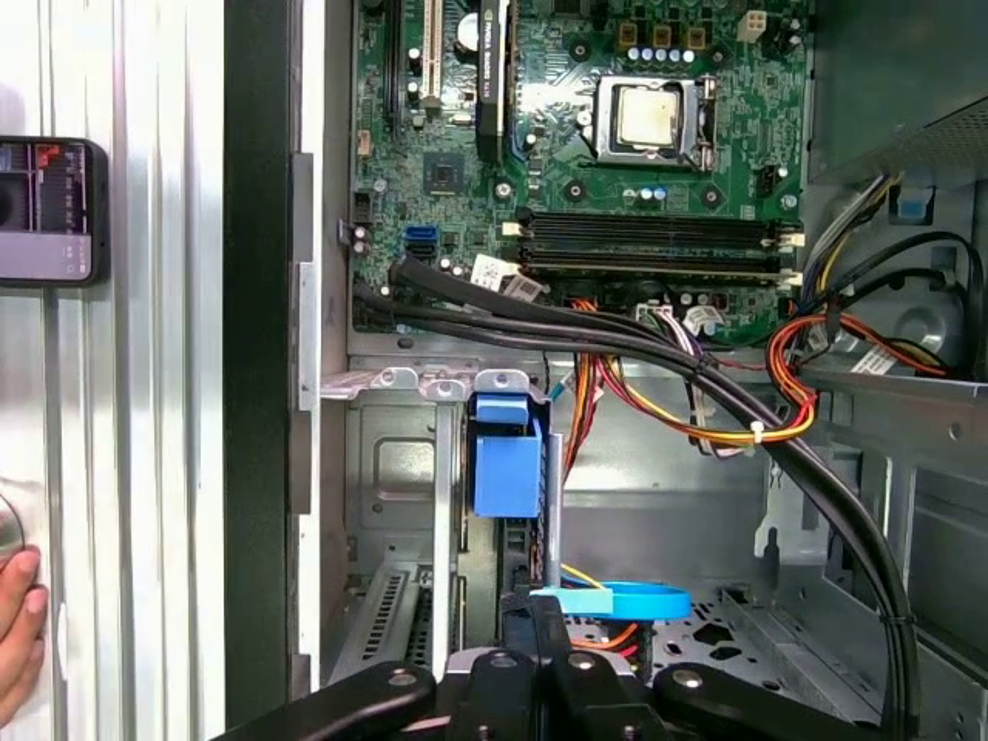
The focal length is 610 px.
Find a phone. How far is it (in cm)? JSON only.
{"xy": [53, 178], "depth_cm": 32.5}
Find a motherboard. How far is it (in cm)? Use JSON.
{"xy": [602, 150], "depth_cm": 32.6}
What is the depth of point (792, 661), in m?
0.27
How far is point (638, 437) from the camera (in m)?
0.36
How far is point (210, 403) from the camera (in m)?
0.35
